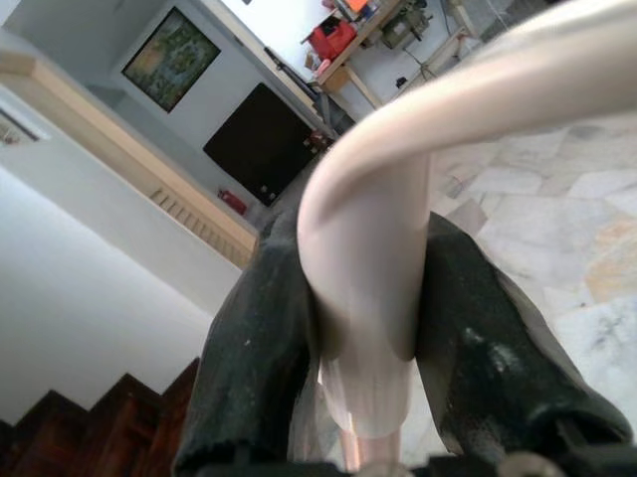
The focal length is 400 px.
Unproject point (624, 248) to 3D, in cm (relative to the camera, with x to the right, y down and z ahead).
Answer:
(76.5, 4.2, 99.9)

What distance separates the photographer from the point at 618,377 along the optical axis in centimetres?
83.3

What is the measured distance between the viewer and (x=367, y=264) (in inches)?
2.50

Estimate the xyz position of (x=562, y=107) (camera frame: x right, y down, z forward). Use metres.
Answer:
(0.038, -0.020, 0.063)

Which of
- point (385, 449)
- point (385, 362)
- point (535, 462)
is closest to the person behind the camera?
point (535, 462)

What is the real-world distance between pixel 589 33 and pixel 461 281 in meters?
0.043

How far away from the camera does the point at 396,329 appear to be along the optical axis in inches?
2.91

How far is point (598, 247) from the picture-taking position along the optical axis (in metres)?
1.054

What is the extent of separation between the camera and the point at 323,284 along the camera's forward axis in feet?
0.220

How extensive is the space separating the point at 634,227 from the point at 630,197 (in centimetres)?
11.3

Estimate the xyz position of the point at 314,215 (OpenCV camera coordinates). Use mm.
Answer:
(-1, -3, 61)

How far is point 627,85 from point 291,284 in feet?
0.197

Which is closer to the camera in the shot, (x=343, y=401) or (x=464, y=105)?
(x=464, y=105)

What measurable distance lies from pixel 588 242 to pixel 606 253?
6.4 centimetres

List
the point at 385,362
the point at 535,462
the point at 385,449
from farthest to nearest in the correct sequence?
the point at 385,449
the point at 385,362
the point at 535,462

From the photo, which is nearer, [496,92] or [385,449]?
[496,92]

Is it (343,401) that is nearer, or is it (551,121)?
(551,121)

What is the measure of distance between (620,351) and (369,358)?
1.036 metres

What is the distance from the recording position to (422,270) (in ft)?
0.231

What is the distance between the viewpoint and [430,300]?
70 mm

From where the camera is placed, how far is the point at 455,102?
6.7cm

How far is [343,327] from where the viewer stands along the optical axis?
0.236 feet

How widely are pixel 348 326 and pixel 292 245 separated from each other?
1.8 cm
